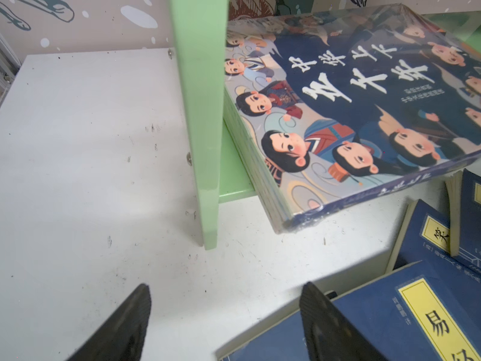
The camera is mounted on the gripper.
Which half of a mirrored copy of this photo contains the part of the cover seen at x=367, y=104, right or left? left
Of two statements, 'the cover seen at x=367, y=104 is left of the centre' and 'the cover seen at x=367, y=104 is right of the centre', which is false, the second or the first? the first
